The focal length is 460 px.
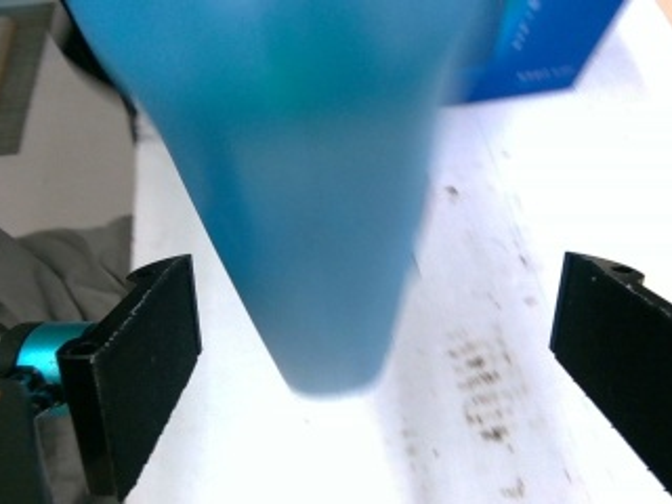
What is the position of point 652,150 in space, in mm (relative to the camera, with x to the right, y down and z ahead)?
(256, -83, 372)

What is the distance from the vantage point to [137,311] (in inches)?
3.03

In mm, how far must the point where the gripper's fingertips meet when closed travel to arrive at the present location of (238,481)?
231

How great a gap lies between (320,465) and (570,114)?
34.4 cm

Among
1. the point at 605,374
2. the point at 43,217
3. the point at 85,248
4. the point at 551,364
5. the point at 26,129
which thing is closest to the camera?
the point at 605,374

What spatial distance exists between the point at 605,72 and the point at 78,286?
0.499 metres

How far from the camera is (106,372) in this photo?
0.066m

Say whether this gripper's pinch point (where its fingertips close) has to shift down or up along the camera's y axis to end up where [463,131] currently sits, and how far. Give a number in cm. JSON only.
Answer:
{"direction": "up", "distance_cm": 10.9}

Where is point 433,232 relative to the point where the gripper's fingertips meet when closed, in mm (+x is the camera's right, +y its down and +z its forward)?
(68, -22, 238)

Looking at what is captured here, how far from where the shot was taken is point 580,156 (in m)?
0.373

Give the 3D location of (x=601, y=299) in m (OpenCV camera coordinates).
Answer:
(0.049, 0.009, 0.085)

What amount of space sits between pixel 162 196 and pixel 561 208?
1.043 ft

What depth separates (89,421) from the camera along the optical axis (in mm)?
65

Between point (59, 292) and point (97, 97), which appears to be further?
point (97, 97)

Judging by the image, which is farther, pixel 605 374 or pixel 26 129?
pixel 26 129

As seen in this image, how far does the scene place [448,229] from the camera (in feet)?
1.150

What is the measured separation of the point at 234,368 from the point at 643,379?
0.275 metres

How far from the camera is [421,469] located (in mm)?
284

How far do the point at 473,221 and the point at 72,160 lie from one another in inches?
53.64

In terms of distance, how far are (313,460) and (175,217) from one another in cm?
21.2

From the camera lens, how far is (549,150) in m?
0.377

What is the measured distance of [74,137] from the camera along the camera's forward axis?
138.2 cm

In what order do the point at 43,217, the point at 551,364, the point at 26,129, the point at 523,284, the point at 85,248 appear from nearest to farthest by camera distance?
the point at 551,364 < the point at 523,284 < the point at 85,248 < the point at 43,217 < the point at 26,129

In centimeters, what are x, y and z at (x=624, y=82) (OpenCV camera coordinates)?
(25.3, -14.9, 40.2)

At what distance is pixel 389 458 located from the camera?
287mm

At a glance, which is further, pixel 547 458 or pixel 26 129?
pixel 26 129

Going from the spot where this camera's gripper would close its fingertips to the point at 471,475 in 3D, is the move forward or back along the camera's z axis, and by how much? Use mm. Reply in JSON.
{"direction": "forward", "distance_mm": 169}
